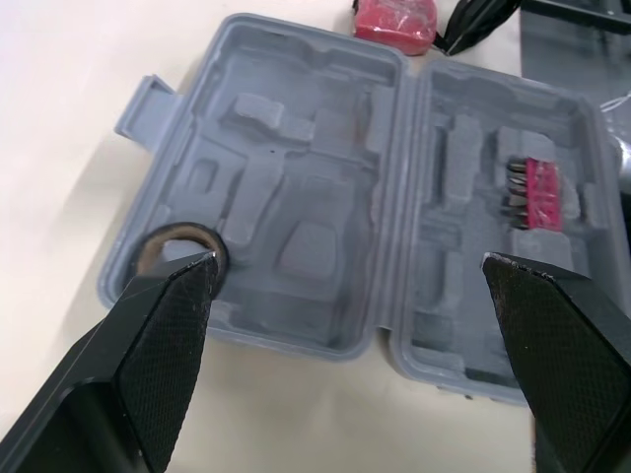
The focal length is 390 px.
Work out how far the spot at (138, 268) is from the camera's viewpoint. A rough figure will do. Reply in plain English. The camera is 0.18 metres from the spot at (138, 268).
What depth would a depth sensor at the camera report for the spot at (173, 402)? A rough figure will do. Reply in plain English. It's about 0.07 metres away.
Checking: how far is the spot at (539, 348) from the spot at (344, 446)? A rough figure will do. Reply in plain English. Best guess: 0.11 metres.
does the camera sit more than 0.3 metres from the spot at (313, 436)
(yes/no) no
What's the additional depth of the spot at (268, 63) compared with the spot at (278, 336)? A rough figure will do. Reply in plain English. The spot at (268, 63) is farther by 0.08 metres.
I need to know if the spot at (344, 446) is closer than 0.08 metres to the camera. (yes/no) no
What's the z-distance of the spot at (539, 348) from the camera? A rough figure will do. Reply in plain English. Its depth is about 0.08 metres.
